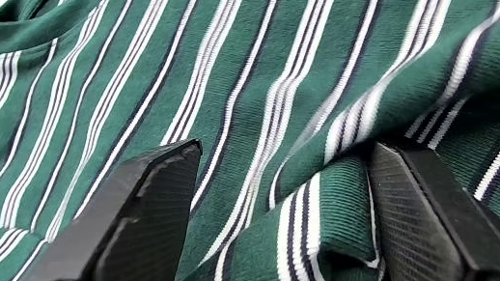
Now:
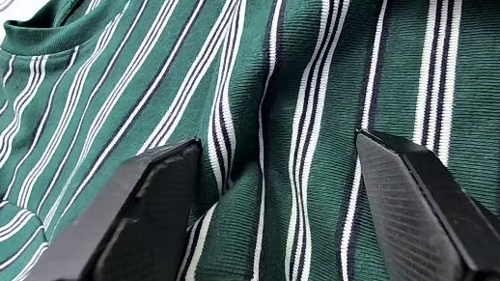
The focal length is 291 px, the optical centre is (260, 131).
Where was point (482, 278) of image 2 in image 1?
on the gripper
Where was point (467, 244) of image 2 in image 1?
on the gripper
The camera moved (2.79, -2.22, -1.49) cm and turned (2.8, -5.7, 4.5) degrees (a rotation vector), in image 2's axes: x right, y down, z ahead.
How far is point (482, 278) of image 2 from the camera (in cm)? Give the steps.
Match in image 1: it moves with the camera, so can't triangulate
Estimated depth ≈ 5.0 cm
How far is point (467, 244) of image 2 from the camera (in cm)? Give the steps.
Match in image 1: it moves with the camera, so can't triangulate
Estimated depth ≈ 5.2 cm
